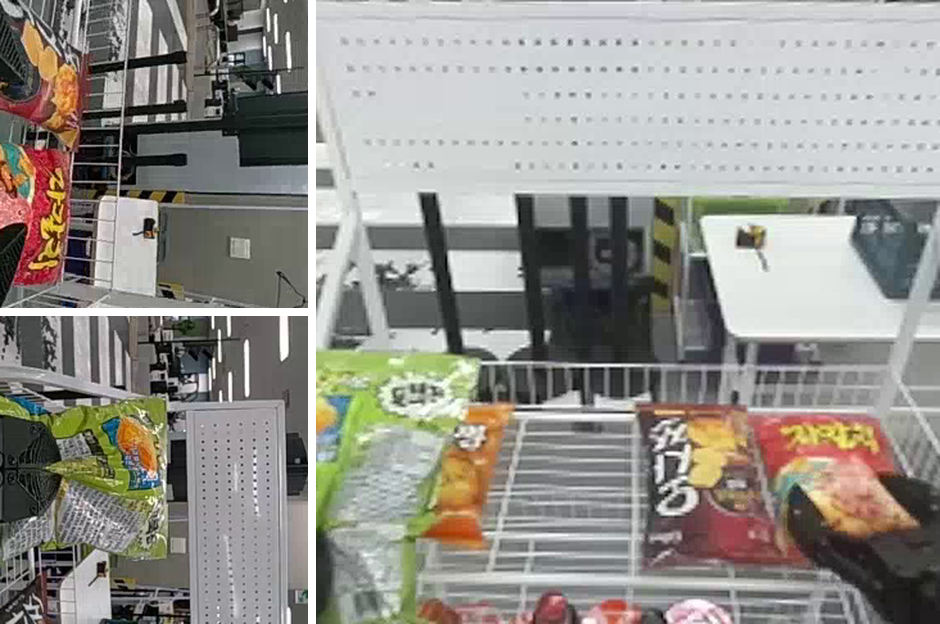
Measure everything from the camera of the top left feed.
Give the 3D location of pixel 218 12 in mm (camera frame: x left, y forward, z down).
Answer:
(-2017, 8815, -4452)

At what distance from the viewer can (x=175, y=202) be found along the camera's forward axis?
1.996 m

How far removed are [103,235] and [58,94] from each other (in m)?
0.621

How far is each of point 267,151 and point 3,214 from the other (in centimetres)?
123.2

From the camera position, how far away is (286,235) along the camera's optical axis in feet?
5.814

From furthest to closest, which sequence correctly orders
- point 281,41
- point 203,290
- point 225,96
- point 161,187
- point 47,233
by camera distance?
point 225,96 > point 281,41 > point 161,187 > point 203,290 > point 47,233

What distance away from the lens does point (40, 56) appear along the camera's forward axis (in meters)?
0.276

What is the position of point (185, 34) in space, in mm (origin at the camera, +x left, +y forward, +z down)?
(-705, 6367, -2733)

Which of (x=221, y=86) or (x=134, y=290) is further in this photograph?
(x=221, y=86)

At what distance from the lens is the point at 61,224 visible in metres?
0.316

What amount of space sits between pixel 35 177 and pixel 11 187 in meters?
0.036

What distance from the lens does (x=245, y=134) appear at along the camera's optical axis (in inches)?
50.98

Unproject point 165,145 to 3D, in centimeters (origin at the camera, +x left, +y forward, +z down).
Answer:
(-9.0, 217.0, -6.5)

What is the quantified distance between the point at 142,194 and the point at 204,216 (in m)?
0.488

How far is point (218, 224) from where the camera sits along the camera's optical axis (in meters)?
1.915

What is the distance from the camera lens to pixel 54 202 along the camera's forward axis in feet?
1.001

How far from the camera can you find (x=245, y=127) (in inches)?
48.88

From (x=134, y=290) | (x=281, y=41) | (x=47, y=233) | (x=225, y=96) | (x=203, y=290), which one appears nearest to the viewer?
(x=47, y=233)

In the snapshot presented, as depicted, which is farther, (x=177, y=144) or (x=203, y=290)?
(x=177, y=144)

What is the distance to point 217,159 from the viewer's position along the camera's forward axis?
2023 millimetres

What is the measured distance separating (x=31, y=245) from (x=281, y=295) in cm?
181.5

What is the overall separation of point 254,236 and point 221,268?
0.984 feet

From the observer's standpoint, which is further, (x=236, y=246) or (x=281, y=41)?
(x=281, y=41)
